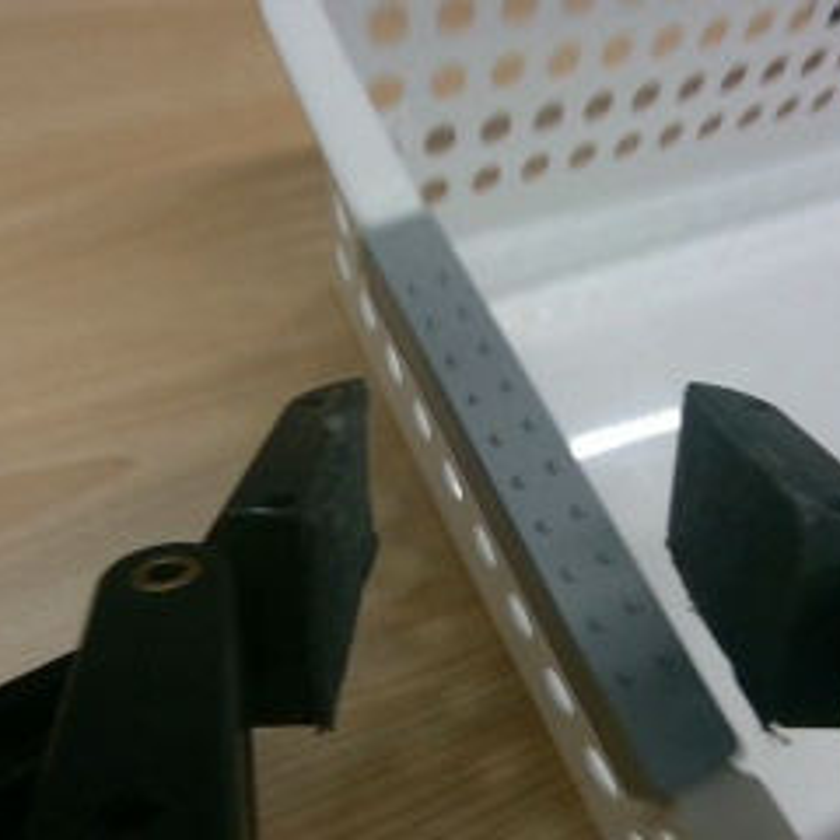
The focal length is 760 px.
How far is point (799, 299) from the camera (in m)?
0.22
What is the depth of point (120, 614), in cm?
6.4
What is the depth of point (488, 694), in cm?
15.6
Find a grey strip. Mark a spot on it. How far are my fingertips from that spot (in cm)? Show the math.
Where the fingertips would meet: pixel (520, 470), depth ≈ 11.4 cm
Grey strip: pixel (652, 712), depth ≈ 7.3 cm
Forward = object depth - fingertip depth = 7.3 - 11.4 = -4.1 cm
Right of the fingertips ≈ 0.9 cm
Down from the fingertips ≈ 2.1 cm
Distance = √(forward² + right² + down²) = √((-4.1)² + 0.9² + 2.1²) = 4.7 cm
